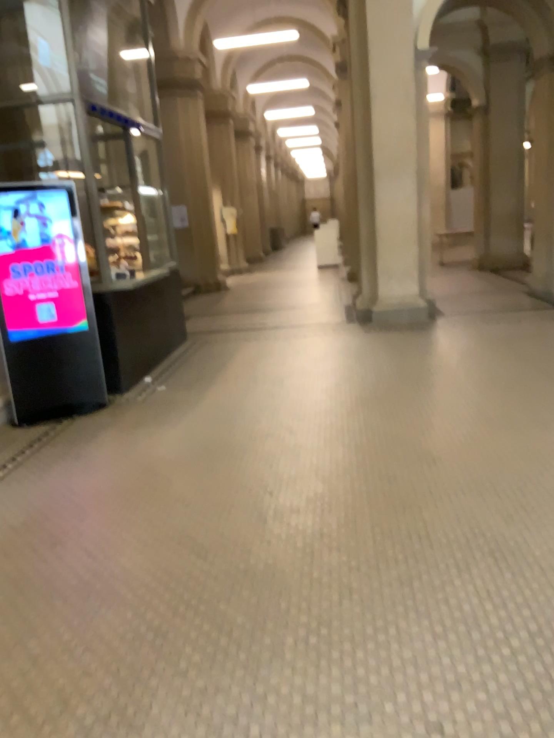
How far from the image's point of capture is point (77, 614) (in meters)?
2.39

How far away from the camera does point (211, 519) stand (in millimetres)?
3080

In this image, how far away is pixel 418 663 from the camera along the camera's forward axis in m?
1.99

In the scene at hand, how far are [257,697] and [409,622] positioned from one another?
610 mm

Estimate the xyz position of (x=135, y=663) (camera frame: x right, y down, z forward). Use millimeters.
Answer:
(-484, 1007, 2096)

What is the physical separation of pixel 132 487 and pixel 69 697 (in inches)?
63.6

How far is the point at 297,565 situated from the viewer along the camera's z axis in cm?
261

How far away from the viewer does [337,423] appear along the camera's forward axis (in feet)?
14.0

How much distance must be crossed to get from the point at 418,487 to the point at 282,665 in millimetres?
1435

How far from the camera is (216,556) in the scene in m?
2.73

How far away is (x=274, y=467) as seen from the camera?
3.65 metres

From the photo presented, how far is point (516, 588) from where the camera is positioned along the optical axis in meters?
2.33

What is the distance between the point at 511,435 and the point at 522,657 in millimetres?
2049

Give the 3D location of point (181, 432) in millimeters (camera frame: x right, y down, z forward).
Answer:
(-681, 464, 4363)

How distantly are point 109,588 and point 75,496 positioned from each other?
3.44 ft

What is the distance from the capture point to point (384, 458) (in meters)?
3.62

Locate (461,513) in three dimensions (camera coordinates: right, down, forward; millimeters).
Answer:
(866, 691, 2912)
